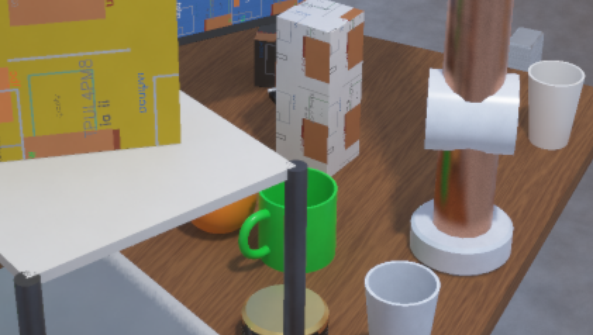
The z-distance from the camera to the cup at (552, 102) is 1.63 metres.
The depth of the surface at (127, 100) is 1.13 metres.
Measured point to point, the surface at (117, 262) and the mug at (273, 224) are 0.17 metres apart.
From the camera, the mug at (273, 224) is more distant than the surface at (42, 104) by 0.31 metres.
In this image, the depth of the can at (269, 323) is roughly 1.32 metres.
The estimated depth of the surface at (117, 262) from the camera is 1.44 metres.
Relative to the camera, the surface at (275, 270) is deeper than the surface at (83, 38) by 0.36 metres.
